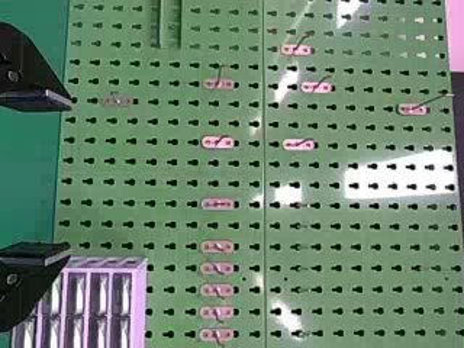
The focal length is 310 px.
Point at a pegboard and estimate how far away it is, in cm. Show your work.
Position in the image: (276, 81)
Edges: (58, 174), (456, 174)
Size in the image = 456 - 58 = 398 px
Physical size ≈ 98.1 cm
Distance from the camera = focal length * physical size / size in the image = 310 * 98.1 / 398 = 76.4 cm
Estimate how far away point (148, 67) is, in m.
0.783
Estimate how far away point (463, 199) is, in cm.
85.8
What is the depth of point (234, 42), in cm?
80.0
